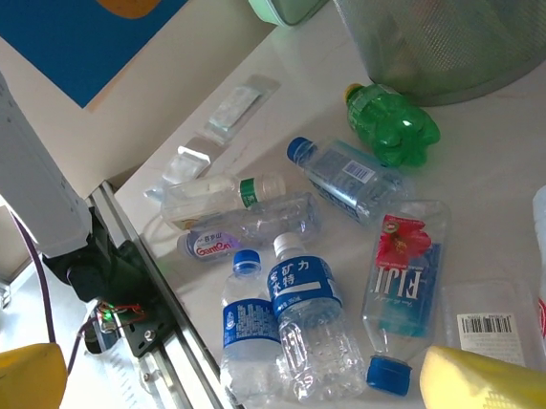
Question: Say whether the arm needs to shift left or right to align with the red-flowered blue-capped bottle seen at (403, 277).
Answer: right

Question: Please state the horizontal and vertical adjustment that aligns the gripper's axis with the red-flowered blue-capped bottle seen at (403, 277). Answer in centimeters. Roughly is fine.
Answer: right 13 centimeters / down 10 centimeters

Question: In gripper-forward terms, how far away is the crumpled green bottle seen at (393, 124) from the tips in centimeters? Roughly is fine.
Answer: 30 centimeters

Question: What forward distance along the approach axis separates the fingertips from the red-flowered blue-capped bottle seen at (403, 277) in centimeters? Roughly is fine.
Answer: 18 centimeters

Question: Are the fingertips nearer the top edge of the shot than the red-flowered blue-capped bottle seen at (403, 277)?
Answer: no

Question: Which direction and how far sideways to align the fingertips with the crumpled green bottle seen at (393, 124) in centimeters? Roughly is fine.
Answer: right 15 centimeters

